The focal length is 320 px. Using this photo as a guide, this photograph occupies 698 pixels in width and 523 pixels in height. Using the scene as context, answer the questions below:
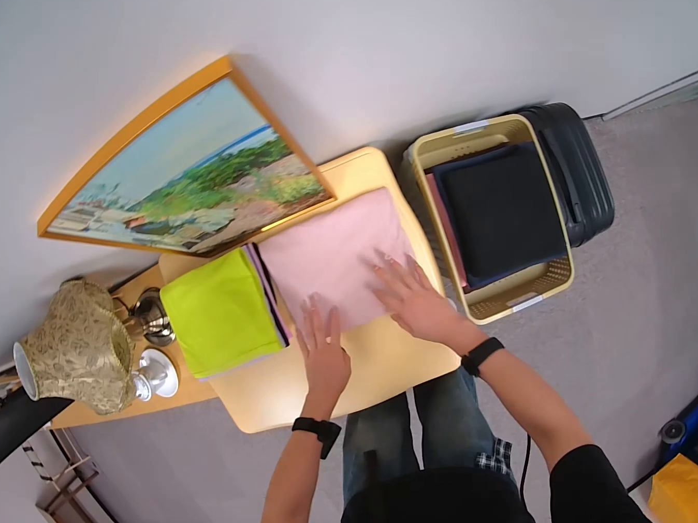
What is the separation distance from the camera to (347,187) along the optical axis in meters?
0.588

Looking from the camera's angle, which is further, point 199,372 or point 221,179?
point 199,372

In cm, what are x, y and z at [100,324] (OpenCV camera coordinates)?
(-47.1, 11.0, 45.6)

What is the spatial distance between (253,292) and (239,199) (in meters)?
0.184

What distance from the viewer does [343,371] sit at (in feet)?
1.762

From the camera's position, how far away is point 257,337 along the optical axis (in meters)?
0.544

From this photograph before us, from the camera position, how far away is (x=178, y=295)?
0.557 meters

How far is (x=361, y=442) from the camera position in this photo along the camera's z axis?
1.962ft

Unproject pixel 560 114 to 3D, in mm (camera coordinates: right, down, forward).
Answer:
(489, -355, 567)

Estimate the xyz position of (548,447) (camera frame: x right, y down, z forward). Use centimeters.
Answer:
(24.0, 22.4, 28.0)

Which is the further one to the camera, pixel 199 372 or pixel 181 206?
pixel 199 372

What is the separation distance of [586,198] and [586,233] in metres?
0.082

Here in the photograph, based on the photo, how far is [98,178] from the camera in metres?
0.234

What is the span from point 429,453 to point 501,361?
0.341 meters

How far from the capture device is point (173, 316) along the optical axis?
0.573 meters

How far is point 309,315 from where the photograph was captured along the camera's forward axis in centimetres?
57.5

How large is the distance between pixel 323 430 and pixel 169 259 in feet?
1.677

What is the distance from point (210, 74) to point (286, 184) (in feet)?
0.858

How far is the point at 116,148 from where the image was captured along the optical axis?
0.216 m

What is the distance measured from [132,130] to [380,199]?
438mm
